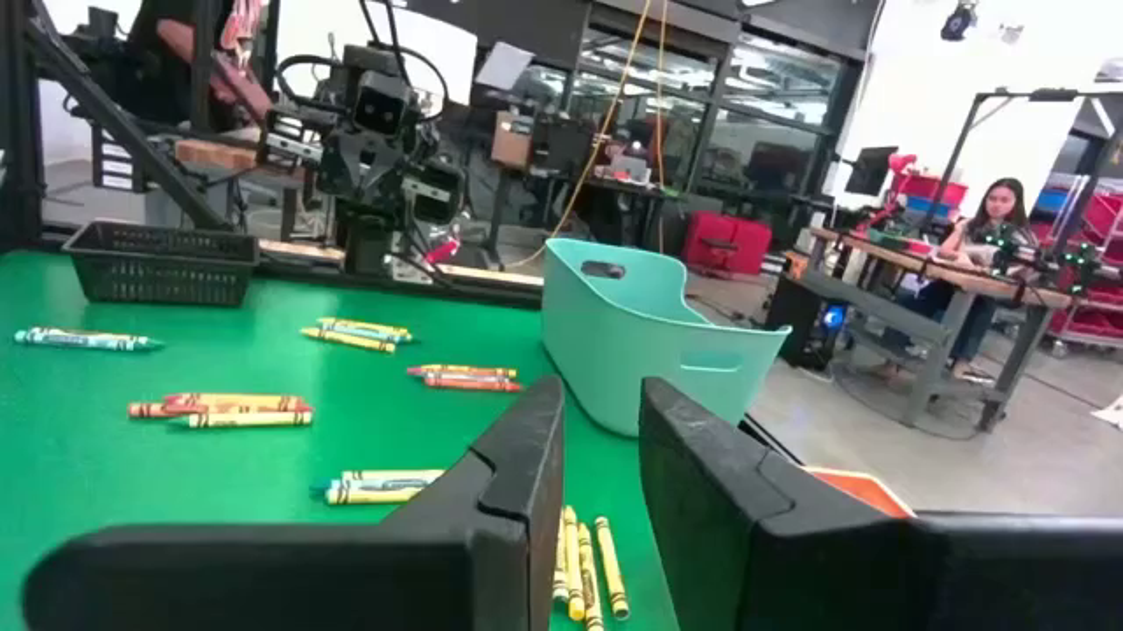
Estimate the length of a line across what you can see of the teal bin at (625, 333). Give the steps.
Real size ≈ 24.4 cm
Opposite edges: (543, 291), (750, 403)
Apparent size = sqrt((750 - 543)^2 + (403 - 291)^2) = 235 px
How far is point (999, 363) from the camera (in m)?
3.623
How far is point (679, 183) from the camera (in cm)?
557.8
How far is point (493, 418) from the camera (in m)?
0.490
